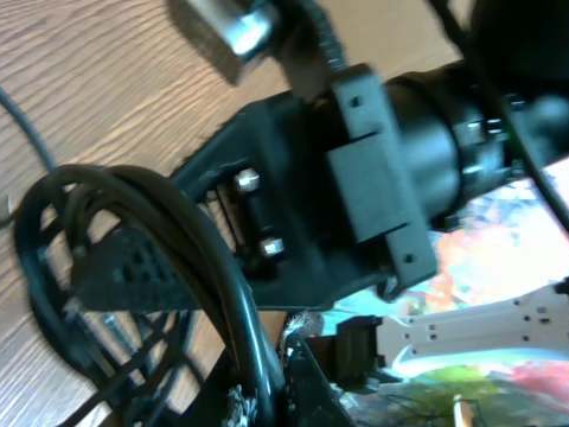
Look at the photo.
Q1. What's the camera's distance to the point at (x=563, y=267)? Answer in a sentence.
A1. The estimated depth of the point at (x=563, y=267) from the camera is 1019 millimetres.

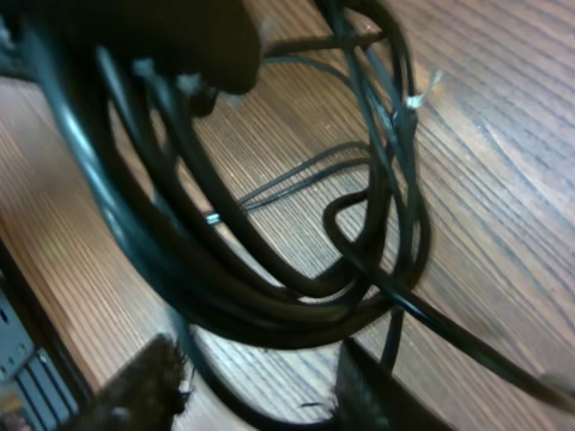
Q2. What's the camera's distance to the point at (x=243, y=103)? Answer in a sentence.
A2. The estimated depth of the point at (x=243, y=103) from the camera is 275 millimetres.

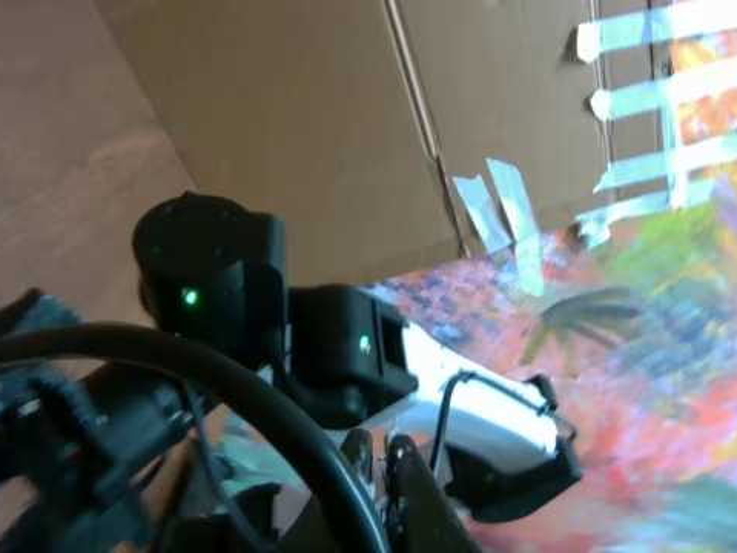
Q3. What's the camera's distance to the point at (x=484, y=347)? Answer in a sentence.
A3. The estimated depth of the point at (x=484, y=347) from the camera is 1156 millimetres.

